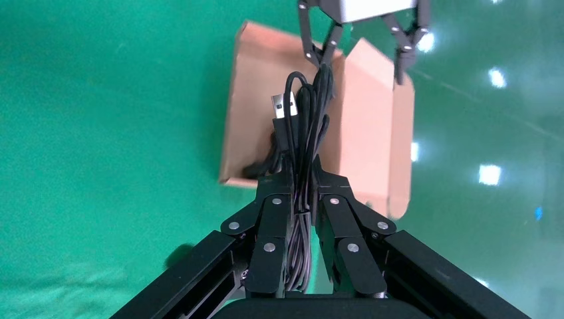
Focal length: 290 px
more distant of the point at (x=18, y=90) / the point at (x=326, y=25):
The point at (x=326, y=25).
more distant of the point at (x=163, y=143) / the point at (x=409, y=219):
The point at (x=409, y=219).
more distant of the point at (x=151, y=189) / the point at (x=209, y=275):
The point at (x=151, y=189).
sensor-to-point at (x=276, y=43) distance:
445 mm.
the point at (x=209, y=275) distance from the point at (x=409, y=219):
560 mm.
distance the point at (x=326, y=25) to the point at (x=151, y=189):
398 mm.
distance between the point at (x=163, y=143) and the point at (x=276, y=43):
225 mm.
